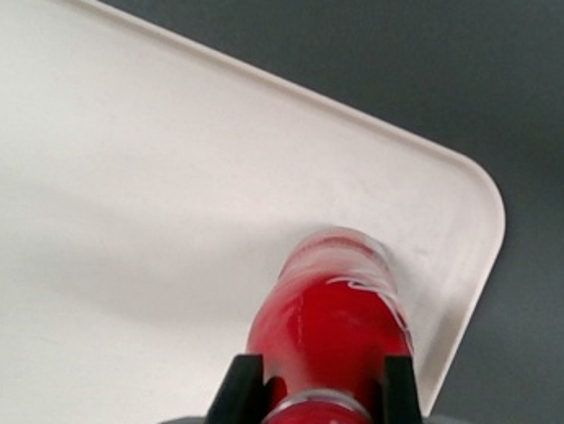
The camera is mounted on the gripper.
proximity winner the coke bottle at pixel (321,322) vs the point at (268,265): coke bottle at pixel (321,322)
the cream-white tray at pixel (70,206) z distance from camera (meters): 0.32
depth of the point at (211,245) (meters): 0.31
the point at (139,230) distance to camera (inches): 12
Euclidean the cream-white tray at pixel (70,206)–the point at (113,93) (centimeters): 6
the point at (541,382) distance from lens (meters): 0.30
